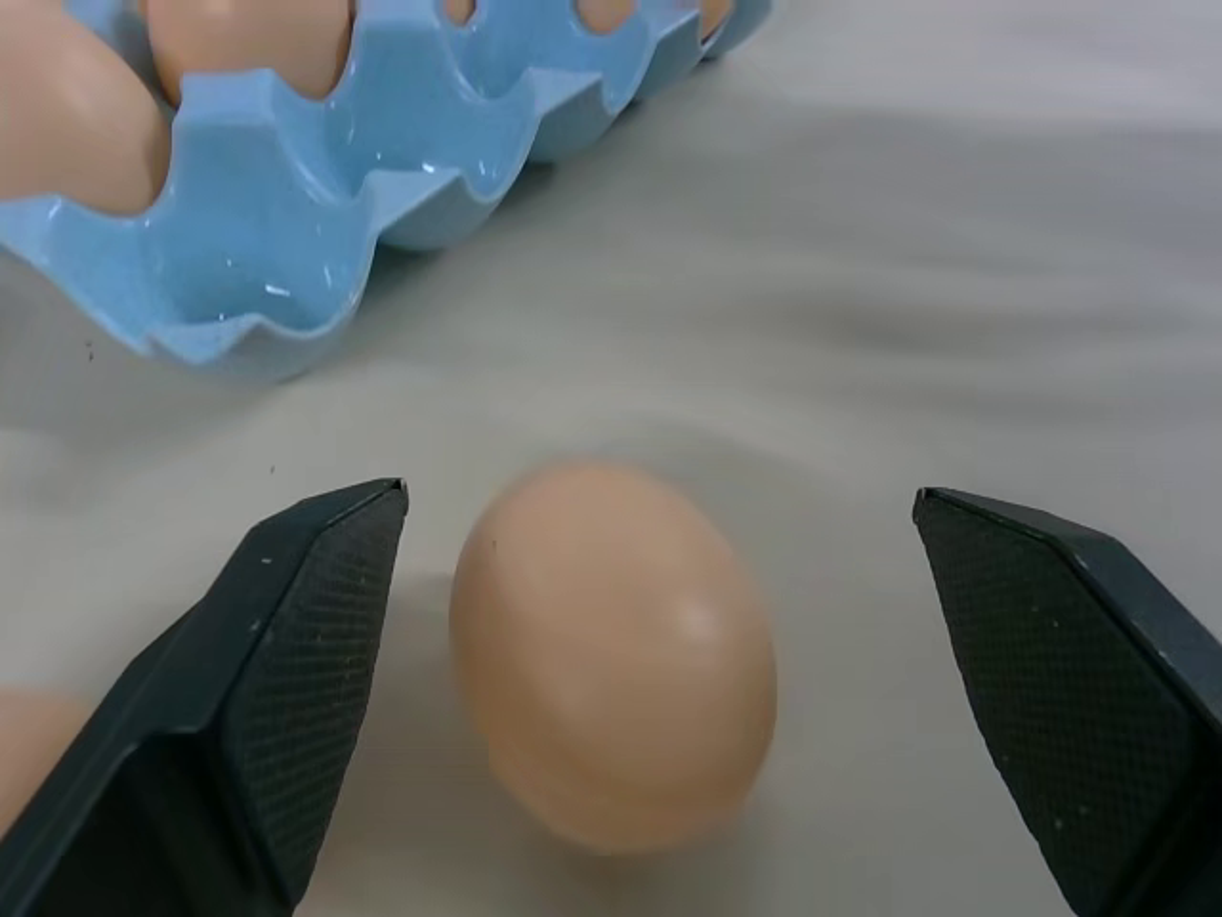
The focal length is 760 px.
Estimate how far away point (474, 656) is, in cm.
9.2
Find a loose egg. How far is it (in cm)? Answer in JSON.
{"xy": [617, 652], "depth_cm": 8.4}
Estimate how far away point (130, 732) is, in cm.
5.6
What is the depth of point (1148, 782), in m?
0.060
